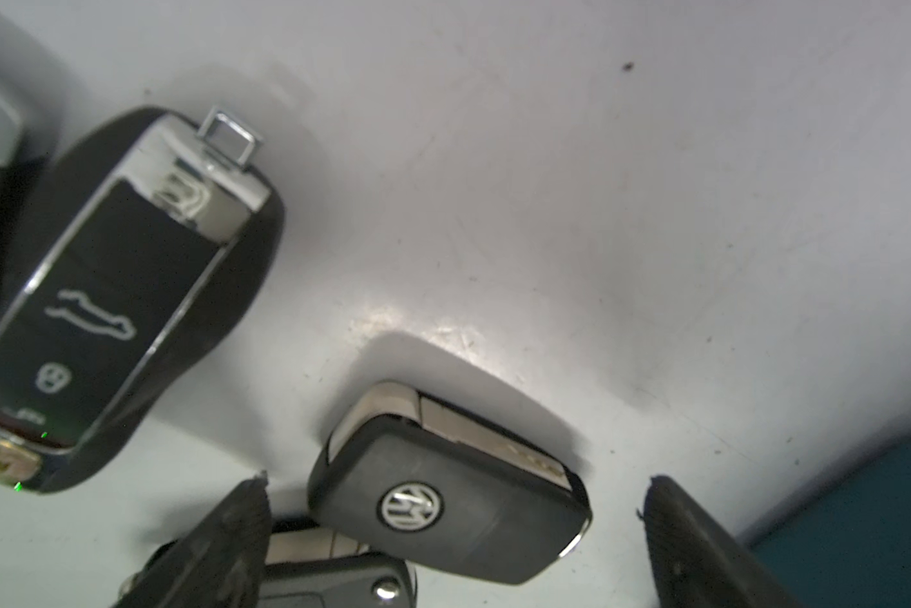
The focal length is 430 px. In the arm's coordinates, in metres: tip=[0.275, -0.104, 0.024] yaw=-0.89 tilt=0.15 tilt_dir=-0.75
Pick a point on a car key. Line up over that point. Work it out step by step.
Car key: at (428, 483)
Where the gripper would land: (441, 493)
Offset right in the image ≈ -0.004 m
Offset up in the image ≈ 0.007 m
Image right, in the arm's axes = (cos(yaw), sin(yaw)) = (cos(-0.89), sin(-0.89)) = (0.629, -0.777)
Image up, in the arm's axes = (-sin(yaw), cos(yaw)) = (0.777, 0.629)
Move = offset right · image right + offset up · image up = -0.004 · (0.629, -0.777) + 0.007 · (0.777, 0.629) = (0.003, 0.008) m
Goal = tip + move = (0.275, -0.104) + (0.003, 0.008) = (0.278, -0.096) m
Distance to move = √(0.003² + 0.008²) = 0.009 m
Lined up to begin with (within 0.02 m)? 0.009 < 0.02, so yes
